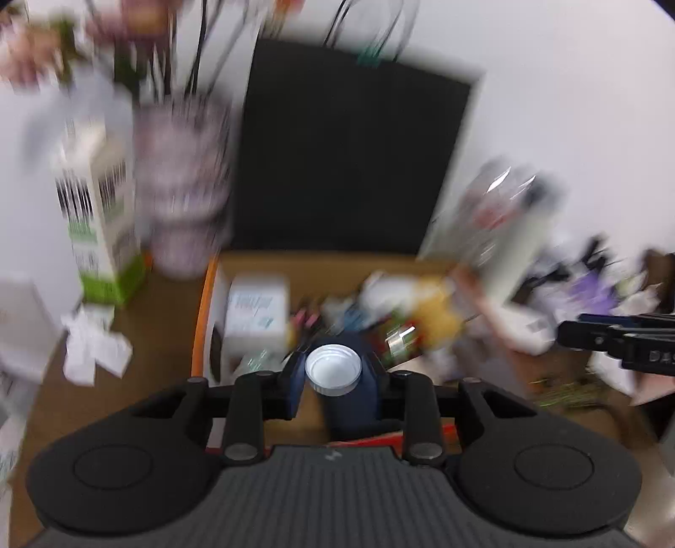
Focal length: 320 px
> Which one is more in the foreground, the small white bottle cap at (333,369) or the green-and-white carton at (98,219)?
small white bottle cap
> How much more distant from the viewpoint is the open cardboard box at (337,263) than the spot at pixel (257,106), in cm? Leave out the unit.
9.3
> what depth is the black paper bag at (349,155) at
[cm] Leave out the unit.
33.3
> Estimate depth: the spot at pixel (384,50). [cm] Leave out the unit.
26.7
